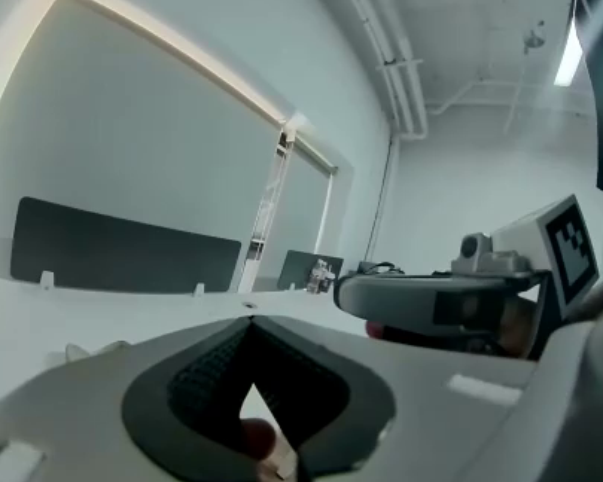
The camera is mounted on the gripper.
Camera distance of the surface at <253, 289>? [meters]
1.31
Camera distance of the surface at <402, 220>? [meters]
2.78
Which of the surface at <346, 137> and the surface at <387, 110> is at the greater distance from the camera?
surface at <387, 110>
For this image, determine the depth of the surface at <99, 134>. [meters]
0.50
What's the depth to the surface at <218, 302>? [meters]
0.83
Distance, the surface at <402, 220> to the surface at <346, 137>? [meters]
1.55
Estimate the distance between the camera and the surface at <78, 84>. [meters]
0.39
